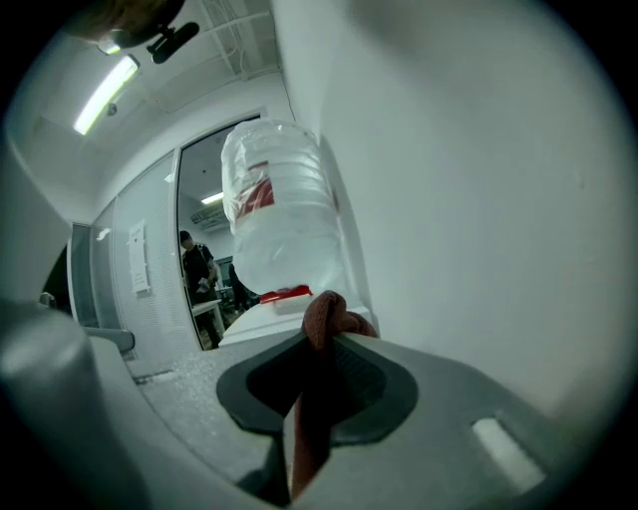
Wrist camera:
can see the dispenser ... yes
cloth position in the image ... (x=324, y=330)
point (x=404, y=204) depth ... 121 mm
